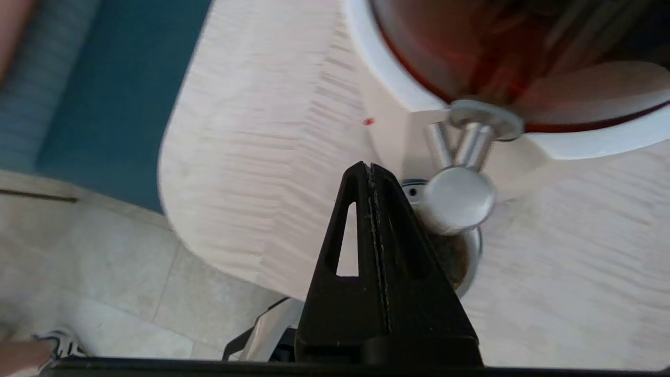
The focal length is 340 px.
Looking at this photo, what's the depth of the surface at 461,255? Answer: 23.1 cm.
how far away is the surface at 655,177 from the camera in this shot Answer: 34.8 cm.
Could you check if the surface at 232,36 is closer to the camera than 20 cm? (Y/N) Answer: N.
